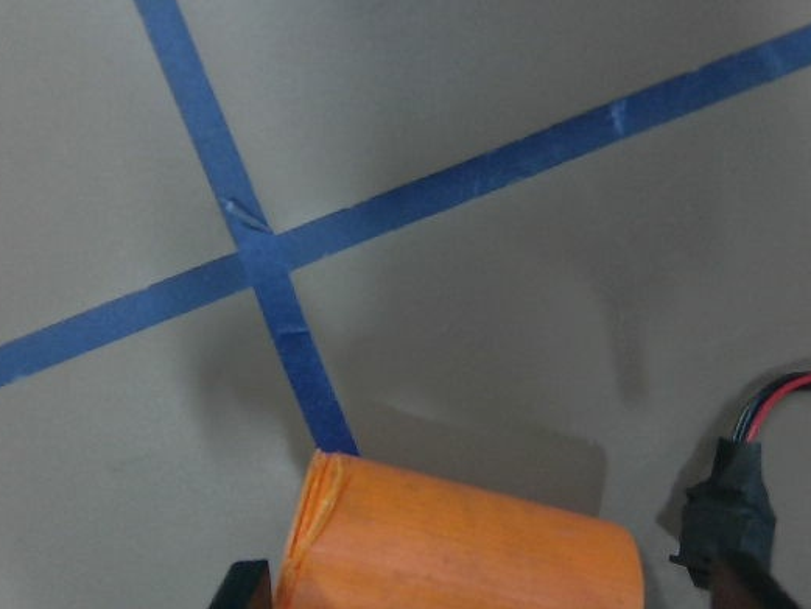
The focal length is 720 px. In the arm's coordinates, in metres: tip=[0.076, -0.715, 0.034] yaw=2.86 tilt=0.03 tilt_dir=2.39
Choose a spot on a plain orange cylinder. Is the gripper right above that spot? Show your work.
Plain orange cylinder: pixel (464, 583)
Going straight down, the gripper lands at: (484, 570)
Offset right in the image ≈ -0.005 m
Offset up in the image ≈ -0.002 m
Image right, in the arm's axes = (cos(yaw), sin(yaw)) = (cos(2.86), sin(2.86)) = (-0.961, 0.278)
Image up, in the arm's axes = (-sin(yaw), cos(yaw)) = (-0.278, -0.961)
Move = offset right × image right + offset up × image up = -0.005 × (-0.961, 0.278) + (-0.002) × (-0.278, -0.961) = (0.005, 0.001) m
New position = tip + move = (0.076, -0.715) + (0.005, 0.001) = (0.081, -0.714) m
Distance to move = √(0.005² + 0.001²) = 0.005 m
Lined up (within 0.02 m)? 0.005 < 0.02, so yes
